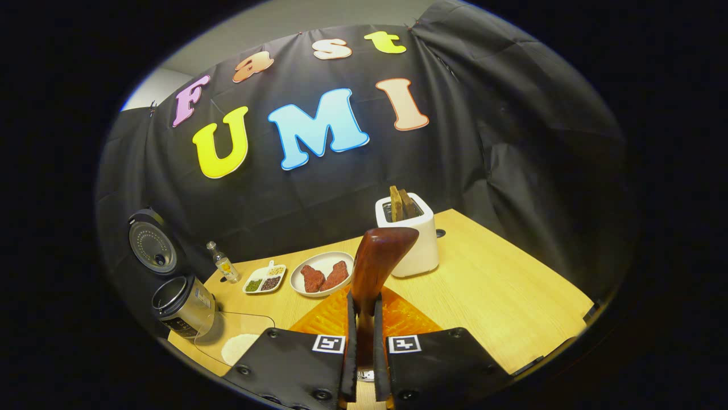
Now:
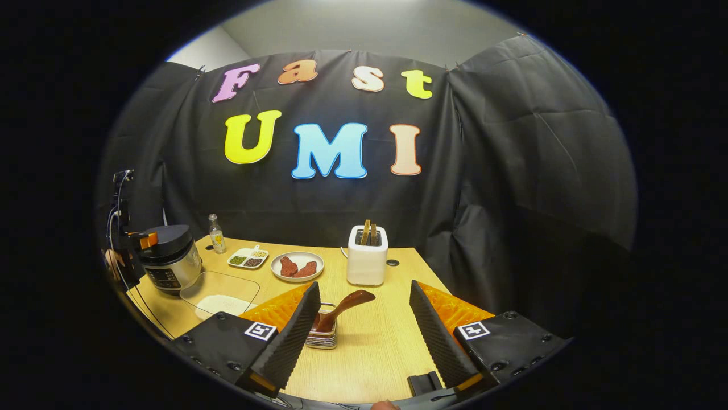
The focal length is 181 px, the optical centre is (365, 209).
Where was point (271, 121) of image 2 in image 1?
[239, 119]
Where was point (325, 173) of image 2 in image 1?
[320, 152]
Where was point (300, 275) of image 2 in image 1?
[329, 285]
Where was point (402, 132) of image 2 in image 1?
[391, 87]
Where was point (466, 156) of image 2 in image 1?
[470, 97]
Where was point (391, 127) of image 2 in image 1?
[377, 85]
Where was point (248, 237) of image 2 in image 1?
[259, 254]
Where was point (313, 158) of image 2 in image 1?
[300, 141]
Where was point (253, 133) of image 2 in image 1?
[224, 139]
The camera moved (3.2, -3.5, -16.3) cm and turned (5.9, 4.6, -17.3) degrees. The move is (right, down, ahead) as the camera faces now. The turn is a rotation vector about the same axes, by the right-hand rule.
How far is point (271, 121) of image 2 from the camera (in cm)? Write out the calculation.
In image 1: (239, 119)
Lens distortion: too large to triangulate
Depth ~ 72.4 cm
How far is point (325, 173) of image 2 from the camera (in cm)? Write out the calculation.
In image 1: (320, 152)
Lens distortion: too large to triangulate
Depth ~ 83.4 cm
